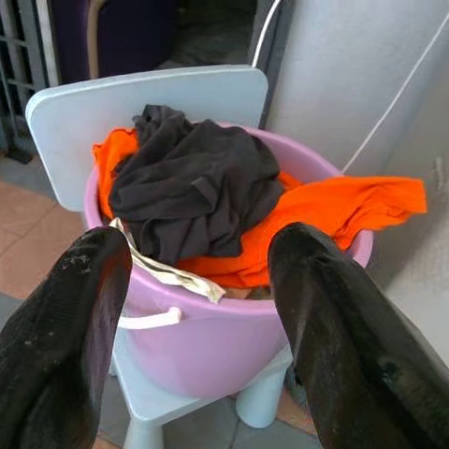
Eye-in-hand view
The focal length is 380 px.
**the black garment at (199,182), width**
16.4 centimeters.

